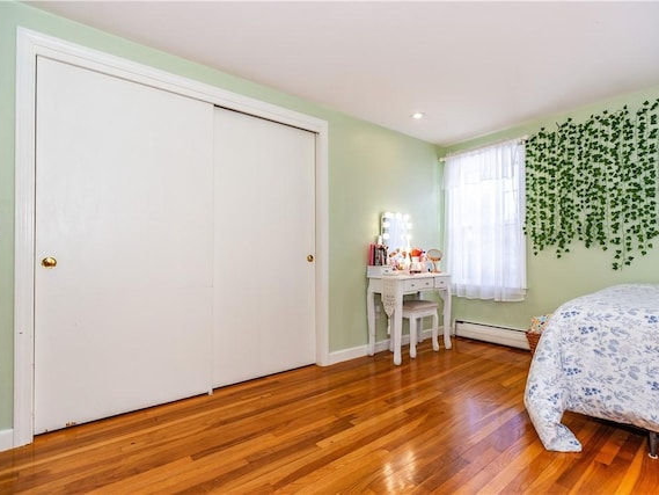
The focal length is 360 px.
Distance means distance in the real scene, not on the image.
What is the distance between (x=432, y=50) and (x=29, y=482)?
3.04 m

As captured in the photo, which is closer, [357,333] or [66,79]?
[66,79]

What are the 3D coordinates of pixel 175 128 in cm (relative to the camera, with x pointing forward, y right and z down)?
(236, -101, -78)

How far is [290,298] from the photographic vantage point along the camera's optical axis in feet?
9.76

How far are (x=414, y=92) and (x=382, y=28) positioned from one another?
88 centimetres

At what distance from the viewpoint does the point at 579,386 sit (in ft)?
6.06

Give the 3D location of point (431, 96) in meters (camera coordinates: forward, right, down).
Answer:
(2.92, 0.83, -1.23)

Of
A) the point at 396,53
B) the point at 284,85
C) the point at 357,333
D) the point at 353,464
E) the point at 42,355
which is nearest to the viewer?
the point at 353,464

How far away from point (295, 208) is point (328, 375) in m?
1.38

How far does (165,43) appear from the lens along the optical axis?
222 centimetres

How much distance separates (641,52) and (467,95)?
1077 millimetres

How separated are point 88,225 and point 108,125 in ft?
1.97

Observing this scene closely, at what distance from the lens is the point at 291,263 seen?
9.78 feet

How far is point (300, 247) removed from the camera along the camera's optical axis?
9.98ft

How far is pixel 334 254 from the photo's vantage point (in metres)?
3.18

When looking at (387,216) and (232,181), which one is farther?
(387,216)

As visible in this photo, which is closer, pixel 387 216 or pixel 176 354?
pixel 176 354

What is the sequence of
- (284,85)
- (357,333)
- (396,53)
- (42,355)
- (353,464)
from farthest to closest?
(357,333) > (284,85) > (396,53) > (42,355) > (353,464)

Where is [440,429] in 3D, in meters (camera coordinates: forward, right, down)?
(1.96, 0.61, 1.00)

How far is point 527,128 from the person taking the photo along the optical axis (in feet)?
11.5

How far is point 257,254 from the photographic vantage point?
9.15 feet

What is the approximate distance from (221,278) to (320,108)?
65.5 inches

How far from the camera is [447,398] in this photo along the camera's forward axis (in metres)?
2.38
